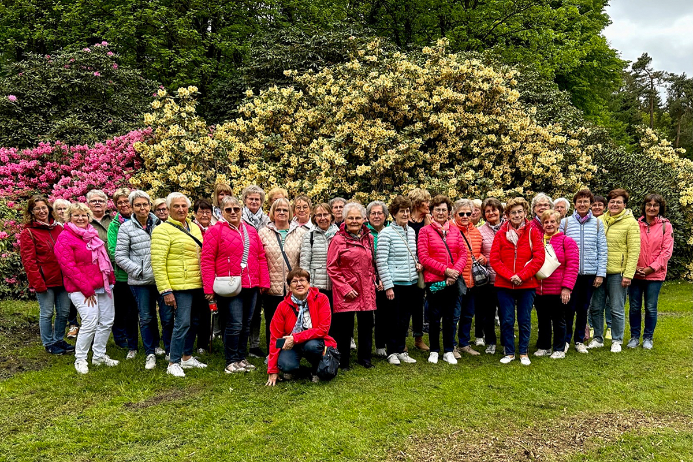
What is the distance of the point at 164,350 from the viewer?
19.5 ft

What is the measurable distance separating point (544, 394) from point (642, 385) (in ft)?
3.62

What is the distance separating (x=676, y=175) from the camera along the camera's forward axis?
11.8m

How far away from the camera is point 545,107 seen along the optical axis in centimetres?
1242

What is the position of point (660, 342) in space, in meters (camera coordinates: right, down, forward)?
(4.15, 1.47, 6.51)

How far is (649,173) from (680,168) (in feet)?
4.48

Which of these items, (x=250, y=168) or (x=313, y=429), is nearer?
(x=313, y=429)

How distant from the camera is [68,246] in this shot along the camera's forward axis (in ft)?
17.2

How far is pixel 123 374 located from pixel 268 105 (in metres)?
6.15

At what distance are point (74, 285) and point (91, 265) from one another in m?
0.26

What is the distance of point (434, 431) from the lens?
154 inches

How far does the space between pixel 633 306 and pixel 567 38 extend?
14909 mm

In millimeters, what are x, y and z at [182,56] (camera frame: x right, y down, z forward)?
(-5273, -5626, 15891)

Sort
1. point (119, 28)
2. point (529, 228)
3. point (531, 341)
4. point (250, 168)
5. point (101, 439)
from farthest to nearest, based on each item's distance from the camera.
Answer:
point (119, 28) → point (250, 168) → point (531, 341) → point (529, 228) → point (101, 439)

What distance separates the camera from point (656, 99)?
1858 inches

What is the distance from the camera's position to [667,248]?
6109 millimetres

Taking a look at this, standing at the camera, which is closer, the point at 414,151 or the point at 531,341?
the point at 531,341

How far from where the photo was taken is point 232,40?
56.9 ft

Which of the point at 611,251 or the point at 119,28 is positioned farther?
the point at 119,28

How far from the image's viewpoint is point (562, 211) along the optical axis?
6.41 metres

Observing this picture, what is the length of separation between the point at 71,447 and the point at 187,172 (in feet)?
19.3

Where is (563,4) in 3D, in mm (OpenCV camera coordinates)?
(8104, -8449, 18391)

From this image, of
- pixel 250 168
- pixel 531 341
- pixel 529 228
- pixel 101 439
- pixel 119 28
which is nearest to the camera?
pixel 101 439
